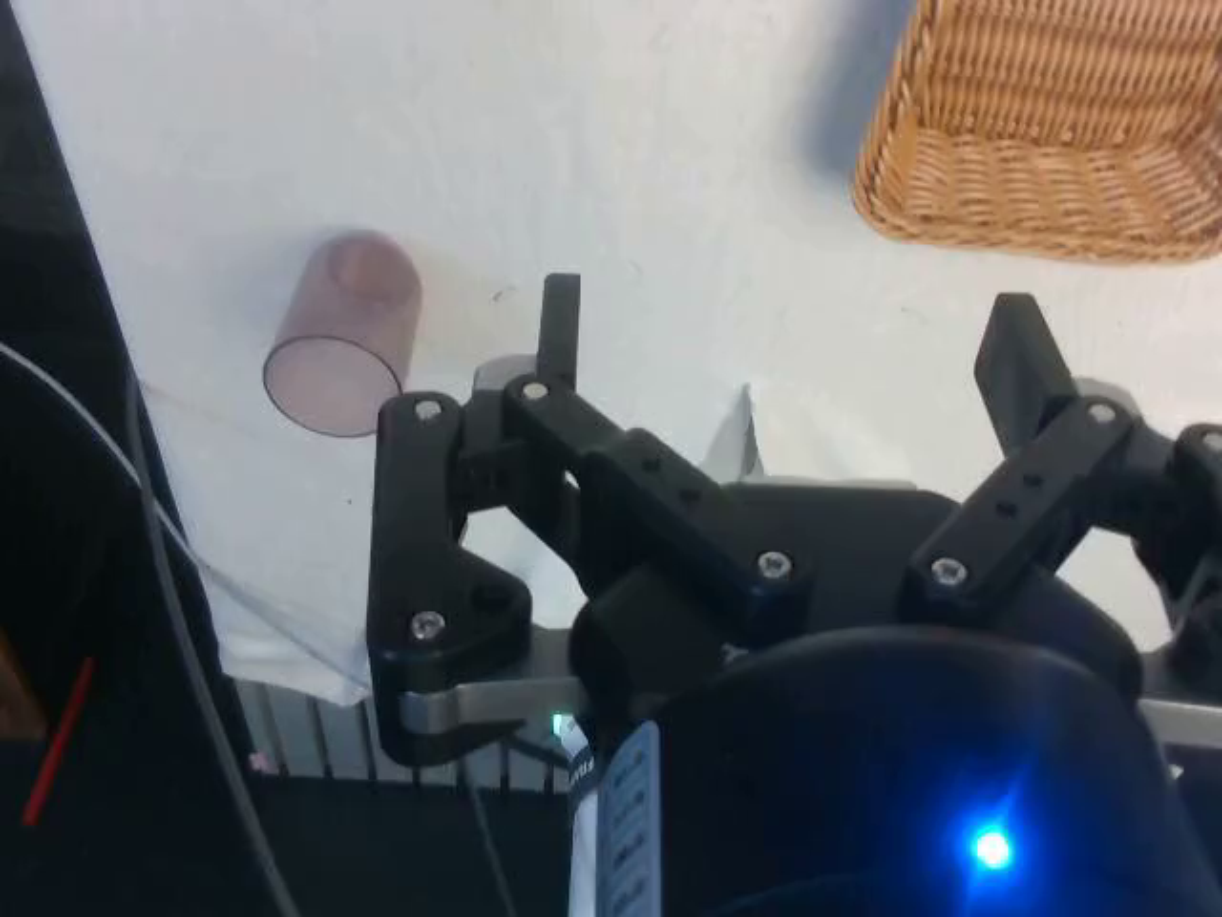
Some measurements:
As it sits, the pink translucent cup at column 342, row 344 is 103 mm tall.
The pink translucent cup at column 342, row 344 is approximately 63 mm in width.
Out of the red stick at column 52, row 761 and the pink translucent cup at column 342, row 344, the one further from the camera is the red stick.
